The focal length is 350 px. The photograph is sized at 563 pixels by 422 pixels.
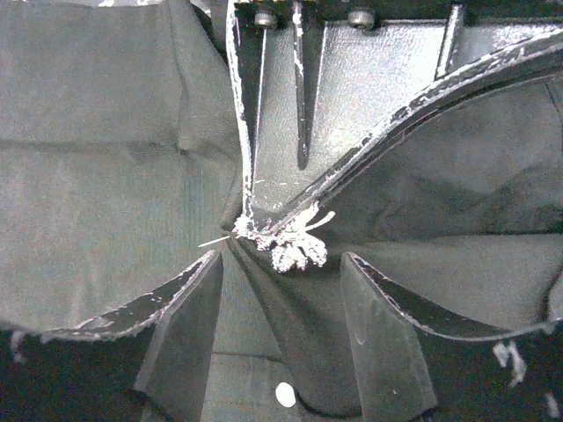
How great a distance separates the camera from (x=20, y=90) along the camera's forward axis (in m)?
0.203

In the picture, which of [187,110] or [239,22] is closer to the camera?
[239,22]

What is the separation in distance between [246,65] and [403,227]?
0.386 ft

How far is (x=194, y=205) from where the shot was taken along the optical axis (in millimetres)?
191

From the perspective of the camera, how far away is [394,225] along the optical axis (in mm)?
182

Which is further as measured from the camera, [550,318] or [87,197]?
[87,197]

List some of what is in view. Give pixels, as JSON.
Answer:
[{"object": "brooch", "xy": [294, 244]}]

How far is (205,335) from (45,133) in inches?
6.55

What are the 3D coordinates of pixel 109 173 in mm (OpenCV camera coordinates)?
(-100, -24, 195)

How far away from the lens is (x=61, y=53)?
0.206m

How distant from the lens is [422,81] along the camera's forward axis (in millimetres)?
88

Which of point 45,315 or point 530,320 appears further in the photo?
point 45,315

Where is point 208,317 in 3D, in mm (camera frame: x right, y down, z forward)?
(-27, 36, 121)

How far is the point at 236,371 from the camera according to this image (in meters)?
0.179

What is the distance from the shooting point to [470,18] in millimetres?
77

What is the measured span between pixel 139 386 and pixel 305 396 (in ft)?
0.413

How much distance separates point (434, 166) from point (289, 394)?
0.461 ft

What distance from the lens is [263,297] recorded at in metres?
0.183
